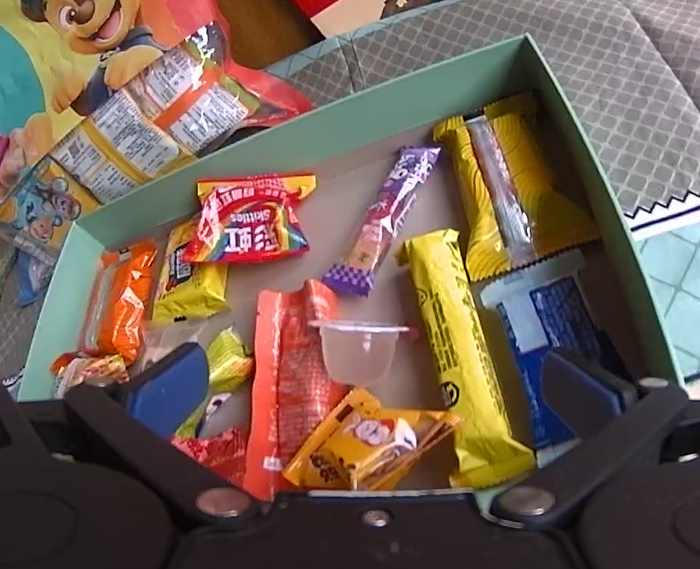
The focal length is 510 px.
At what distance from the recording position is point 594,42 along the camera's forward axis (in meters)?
0.307

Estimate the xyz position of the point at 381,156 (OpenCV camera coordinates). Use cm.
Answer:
(2.1, -8.3, 33.0)

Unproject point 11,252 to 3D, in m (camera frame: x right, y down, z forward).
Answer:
(-0.426, -0.027, 0.550)

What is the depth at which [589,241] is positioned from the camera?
239 mm

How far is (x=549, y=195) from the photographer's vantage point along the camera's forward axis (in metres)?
0.244

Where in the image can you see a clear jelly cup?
(357, 355)

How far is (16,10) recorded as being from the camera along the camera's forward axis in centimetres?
31.8

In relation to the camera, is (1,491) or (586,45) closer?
(1,491)

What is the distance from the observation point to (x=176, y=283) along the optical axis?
334mm

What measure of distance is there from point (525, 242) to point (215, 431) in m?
0.198

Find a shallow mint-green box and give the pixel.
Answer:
[583,129]

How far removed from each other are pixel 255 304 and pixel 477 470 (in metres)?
0.175

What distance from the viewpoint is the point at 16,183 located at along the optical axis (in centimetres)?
38.7

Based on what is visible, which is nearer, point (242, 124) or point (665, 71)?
point (665, 71)

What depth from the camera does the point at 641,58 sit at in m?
0.282

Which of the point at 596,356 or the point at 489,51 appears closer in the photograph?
the point at 596,356

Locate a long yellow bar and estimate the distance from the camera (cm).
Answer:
(455, 350), 22.1 cm

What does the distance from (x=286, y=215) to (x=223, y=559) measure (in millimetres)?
283

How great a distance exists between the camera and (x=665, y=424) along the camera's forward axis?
7.0 centimetres

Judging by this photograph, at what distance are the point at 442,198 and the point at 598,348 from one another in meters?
0.134
